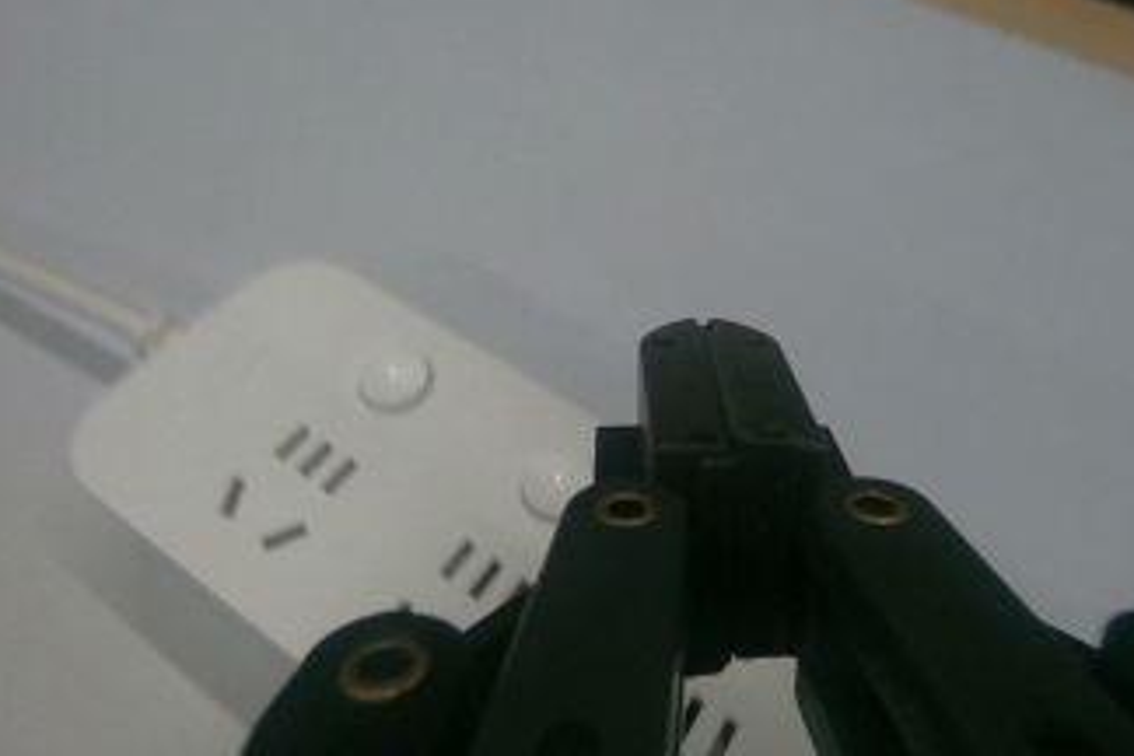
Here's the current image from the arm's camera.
width across the round button seen at 393,379	1.5 cm
